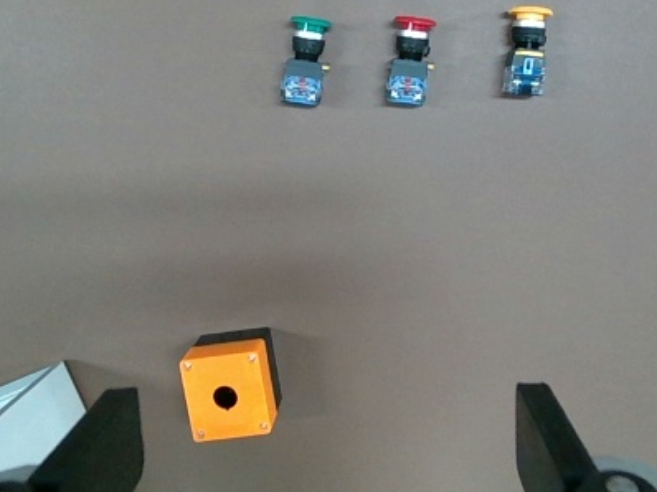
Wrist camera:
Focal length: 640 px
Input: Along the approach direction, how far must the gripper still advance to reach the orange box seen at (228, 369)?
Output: 38.8 cm
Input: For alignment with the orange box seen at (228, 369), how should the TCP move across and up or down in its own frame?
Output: Left: 11.2 cm, down: 16.9 cm
